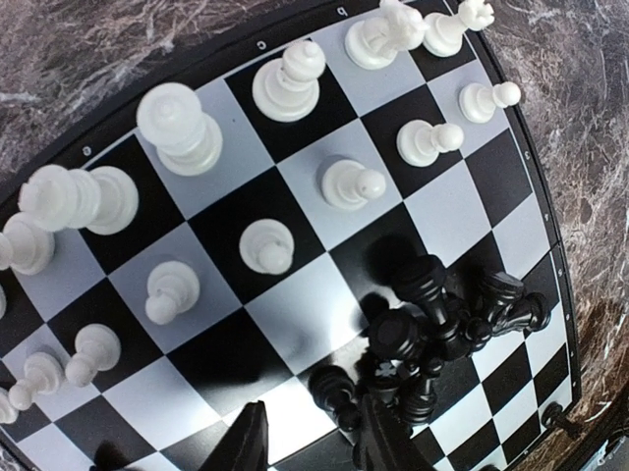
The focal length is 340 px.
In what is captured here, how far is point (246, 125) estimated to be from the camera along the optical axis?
0.096 m

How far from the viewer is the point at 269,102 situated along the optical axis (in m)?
0.090

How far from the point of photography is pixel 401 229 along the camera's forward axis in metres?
0.112

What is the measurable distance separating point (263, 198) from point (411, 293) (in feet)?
0.175

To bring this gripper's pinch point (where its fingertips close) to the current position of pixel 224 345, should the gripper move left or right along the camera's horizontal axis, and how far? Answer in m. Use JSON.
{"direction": "left", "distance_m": 0.029}

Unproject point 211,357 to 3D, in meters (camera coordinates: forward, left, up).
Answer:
(0.103, 0.031, -0.040)

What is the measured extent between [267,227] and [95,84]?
84 millimetres

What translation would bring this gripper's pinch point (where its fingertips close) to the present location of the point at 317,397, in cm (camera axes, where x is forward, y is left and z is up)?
(1.8, -0.2, -0.3)

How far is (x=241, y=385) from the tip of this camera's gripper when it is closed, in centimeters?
2.8

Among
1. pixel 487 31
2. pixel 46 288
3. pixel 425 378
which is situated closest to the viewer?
pixel 46 288

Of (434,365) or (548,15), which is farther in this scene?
(548,15)

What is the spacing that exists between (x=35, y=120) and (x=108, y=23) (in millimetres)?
46

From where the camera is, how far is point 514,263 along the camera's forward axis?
0.128m

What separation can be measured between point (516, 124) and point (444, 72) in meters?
0.042

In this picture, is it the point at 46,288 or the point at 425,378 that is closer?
the point at 46,288

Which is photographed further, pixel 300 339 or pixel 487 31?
pixel 487 31

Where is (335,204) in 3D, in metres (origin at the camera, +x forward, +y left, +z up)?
(0.101, -0.009, 0.010)

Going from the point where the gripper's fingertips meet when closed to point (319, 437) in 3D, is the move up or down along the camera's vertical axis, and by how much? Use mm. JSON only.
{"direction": "down", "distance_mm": 24}

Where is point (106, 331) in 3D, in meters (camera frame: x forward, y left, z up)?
(0.090, 0.062, -0.030)

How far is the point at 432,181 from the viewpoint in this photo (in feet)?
0.371

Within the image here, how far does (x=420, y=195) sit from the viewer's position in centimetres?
11.2

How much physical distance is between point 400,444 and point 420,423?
54 millimetres

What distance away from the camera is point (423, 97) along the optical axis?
0.356ft

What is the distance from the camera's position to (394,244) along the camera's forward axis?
11.2 cm

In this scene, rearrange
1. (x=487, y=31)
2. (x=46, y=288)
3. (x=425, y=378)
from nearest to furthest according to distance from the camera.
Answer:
(x=46, y=288), (x=425, y=378), (x=487, y=31)

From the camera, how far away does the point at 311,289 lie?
10.7 cm
